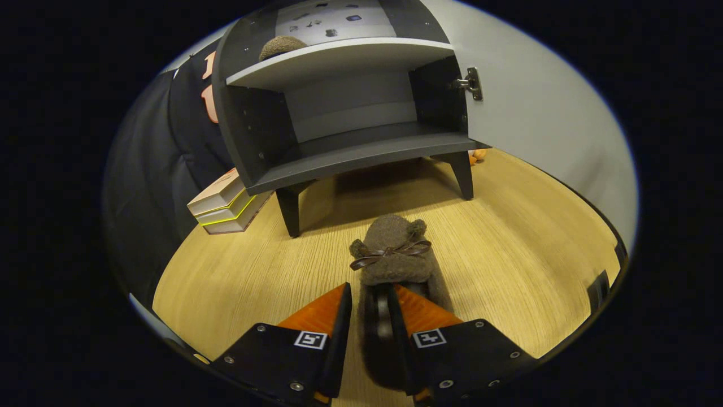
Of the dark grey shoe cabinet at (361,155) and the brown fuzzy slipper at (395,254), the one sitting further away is the dark grey shoe cabinet.
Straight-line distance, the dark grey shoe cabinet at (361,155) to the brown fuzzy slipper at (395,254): 0.134 metres.
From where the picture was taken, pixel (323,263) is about 0.225 metres away.
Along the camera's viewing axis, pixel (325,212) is 0.327 metres out.
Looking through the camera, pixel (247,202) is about 0.354 metres away.
